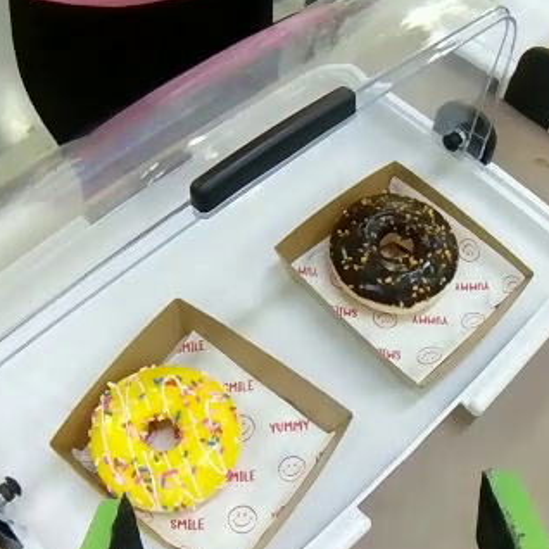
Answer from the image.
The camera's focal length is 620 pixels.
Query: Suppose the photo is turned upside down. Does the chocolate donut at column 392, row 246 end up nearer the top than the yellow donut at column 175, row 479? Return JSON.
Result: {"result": "no"}
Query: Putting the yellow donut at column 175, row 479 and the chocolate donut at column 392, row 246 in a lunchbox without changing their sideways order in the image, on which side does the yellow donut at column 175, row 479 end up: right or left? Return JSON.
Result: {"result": "left"}
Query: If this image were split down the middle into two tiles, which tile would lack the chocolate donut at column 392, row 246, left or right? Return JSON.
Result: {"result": "left"}
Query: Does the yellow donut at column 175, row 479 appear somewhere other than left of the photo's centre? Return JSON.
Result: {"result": "no"}
